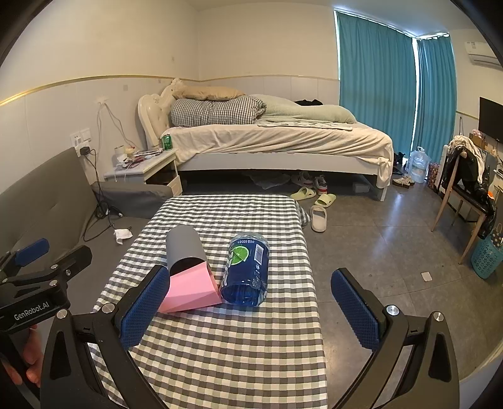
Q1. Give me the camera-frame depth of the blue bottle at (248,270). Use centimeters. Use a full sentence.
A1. The blue bottle at (248,270) is at a depth of 26.4 cm.

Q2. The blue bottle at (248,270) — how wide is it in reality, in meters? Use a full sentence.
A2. The real-world width of the blue bottle at (248,270) is close to 0.062 m.

